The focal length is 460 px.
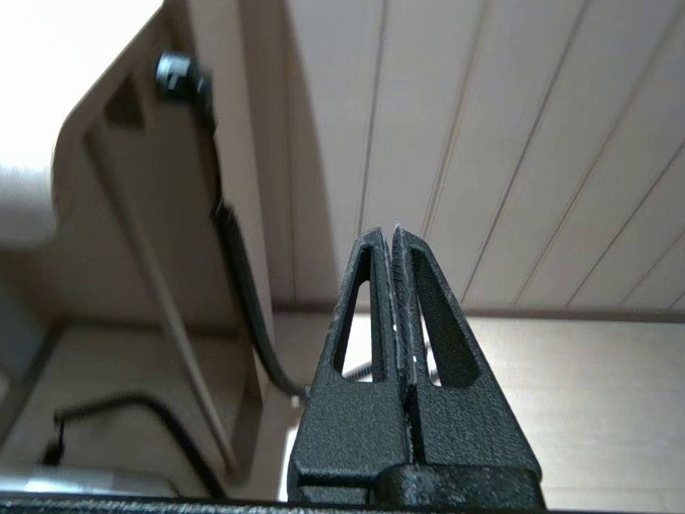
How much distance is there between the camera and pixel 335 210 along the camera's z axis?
0.748m

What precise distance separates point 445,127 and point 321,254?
33.2 cm

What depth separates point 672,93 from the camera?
57.4 centimetres

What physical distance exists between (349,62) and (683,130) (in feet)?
1.554

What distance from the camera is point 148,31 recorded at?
0.307 metres

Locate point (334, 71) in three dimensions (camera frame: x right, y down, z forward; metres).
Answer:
(-0.009, -0.224, 0.551)

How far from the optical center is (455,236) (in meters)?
0.798

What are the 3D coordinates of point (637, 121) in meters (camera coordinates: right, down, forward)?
(0.399, -0.184, 0.608)

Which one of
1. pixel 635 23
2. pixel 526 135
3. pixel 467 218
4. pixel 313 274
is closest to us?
pixel 635 23

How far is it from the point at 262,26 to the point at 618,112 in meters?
0.468

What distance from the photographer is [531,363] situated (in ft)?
3.150

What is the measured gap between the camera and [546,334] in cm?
100.6

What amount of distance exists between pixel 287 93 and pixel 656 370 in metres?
0.944

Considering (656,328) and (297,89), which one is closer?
(297,89)

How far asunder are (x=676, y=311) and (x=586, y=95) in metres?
0.669

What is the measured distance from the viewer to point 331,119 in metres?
0.605

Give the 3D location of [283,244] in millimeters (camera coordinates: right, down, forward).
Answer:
(-103, -23, 816)

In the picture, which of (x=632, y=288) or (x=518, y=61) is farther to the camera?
(x=632, y=288)

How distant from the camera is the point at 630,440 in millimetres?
870

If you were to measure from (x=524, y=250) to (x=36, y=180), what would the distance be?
0.764m

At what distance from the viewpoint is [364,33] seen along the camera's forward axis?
51.5cm

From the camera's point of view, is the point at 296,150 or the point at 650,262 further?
the point at 650,262

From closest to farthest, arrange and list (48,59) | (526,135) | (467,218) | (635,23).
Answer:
(48,59) → (635,23) → (526,135) → (467,218)
